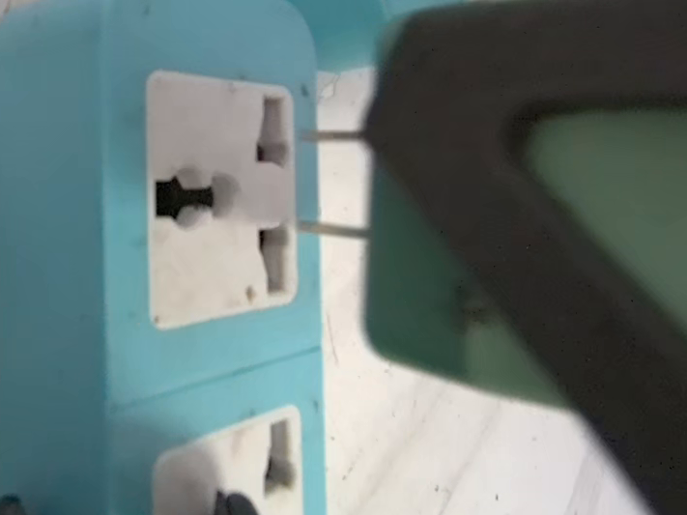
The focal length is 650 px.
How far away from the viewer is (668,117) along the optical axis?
0.07m

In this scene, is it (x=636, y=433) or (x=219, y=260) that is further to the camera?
(x=219, y=260)

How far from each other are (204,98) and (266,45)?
0.02 m

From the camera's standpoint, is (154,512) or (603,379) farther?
(154,512)

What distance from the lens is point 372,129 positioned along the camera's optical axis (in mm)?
78

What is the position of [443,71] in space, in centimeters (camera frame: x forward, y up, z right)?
(7.3, 1.8, 1.0)

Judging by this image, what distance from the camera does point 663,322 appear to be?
0.216 feet

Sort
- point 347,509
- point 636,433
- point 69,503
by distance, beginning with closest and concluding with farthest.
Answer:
point 636,433
point 69,503
point 347,509

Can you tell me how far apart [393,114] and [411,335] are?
24 millimetres

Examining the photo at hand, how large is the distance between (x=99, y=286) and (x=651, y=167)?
0.193 ft

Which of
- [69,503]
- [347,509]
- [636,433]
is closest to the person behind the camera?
[636,433]

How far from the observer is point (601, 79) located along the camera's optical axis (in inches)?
2.55

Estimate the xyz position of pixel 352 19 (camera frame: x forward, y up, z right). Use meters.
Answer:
(0.144, 0.048, 0.001)

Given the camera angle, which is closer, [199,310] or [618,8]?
[618,8]

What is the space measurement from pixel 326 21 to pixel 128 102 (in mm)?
77

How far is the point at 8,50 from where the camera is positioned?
87mm

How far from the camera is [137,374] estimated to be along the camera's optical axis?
8.6 centimetres

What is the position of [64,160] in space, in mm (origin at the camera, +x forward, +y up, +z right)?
(82, 12, -37)

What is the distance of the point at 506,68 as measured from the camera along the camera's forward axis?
0.07 m

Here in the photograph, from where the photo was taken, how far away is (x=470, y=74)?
0.07m

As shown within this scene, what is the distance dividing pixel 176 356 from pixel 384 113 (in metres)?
0.04

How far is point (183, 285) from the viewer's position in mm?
91

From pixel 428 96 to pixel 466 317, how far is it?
0.074 feet
